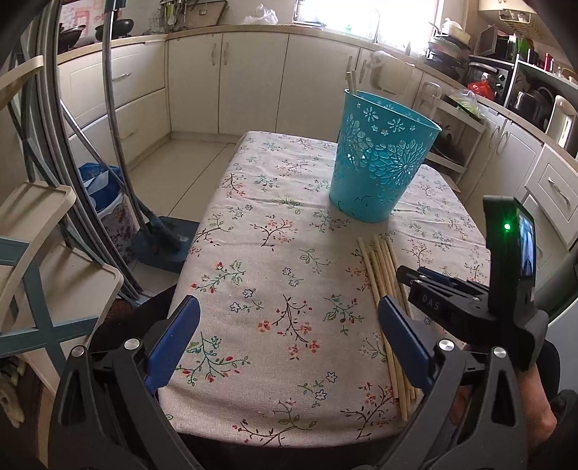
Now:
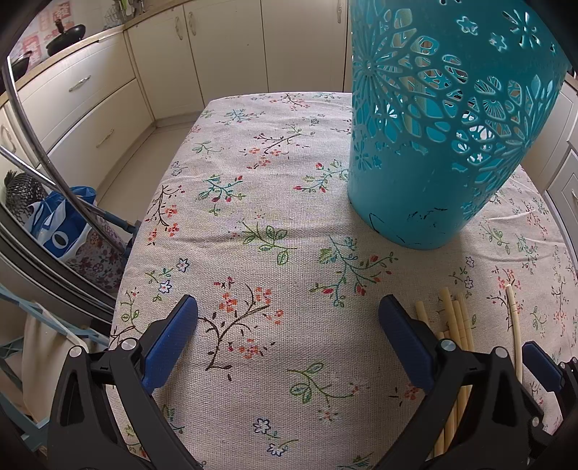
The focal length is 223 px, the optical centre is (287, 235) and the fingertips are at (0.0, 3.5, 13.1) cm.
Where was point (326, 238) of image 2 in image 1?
[317, 208]
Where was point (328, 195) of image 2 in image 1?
[319, 193]
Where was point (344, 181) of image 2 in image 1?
[328, 189]
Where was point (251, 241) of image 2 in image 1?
[283, 204]
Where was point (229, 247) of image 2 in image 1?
[272, 204]
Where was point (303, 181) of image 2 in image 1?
[308, 186]
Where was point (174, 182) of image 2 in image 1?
[238, 173]
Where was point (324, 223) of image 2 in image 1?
[317, 203]
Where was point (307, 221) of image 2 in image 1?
[308, 201]
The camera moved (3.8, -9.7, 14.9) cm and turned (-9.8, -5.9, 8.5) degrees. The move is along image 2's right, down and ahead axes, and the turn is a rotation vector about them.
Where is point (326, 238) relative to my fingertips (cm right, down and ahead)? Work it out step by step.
Match in image 1: (317, 208)
Lens distortion: small
With the camera's turn undone = (317, 208) rotated by (9.8, 5.9, -8.5) degrees = (335, 161)
Shift in y = 161 - 238 = -77 px
Pixels from centre = 161 - 235 = -74 px
Depth = (focal length * move down - pixels from centre * move ahead) / shift = (223 * (-9.7) - (-74) * 14.9) / (-77) = (-2163.1 - (-1102.6)) / (-77) = -1060.5 / (-77) = 13.8 cm
Right of the camera = (x - centre x) * depth / focal length = (326 - 287) * 13.8 / 223 = 2.4 cm
Down from the camera = (y - centre y) * depth / focal length = (238 - 235) * 13.8 / 223 = 0.2 cm
From the fingertips = (right, down, depth) - fingertips = (2.4, 0.2, 13.8) - (0.0, 3.5, 13.1) = (2.4, -3.3, 0.7) cm
Between the fingers? no
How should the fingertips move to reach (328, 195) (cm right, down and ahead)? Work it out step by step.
Match in image 1: (319, 193)
Lens distortion: small
With the camera's turn undone = (319, 193) rotated by (9.8, 5.9, -8.5) degrees = (335, 144)
Shift in y = 144 - 195 = -51 px
Pixels from centre = 144 - 235 = -91 px
Depth = (focal length * move down - pixels from centre * move ahead) / shift = (223 * (-9.7) - (-91) * 14.9) / (-51) = (-2163.1 - (-1355.9)) / (-51) = -807.2 / (-51) = 15.8 cm
Right of the camera = (x - centre x) * depth / focal length = (328 - 287) * 15.8 / 223 = 2.9 cm
Down from the camera = (y - centre y) * depth / focal length = (195 - 235) * 15.8 / 223 = -2.8 cm
From the fingertips = (right, down, depth) - fingertips = (2.9, -2.8, 15.8) - (0.0, 3.5, 13.1) = (2.9, -6.3, 2.7) cm
Between the fingers? no
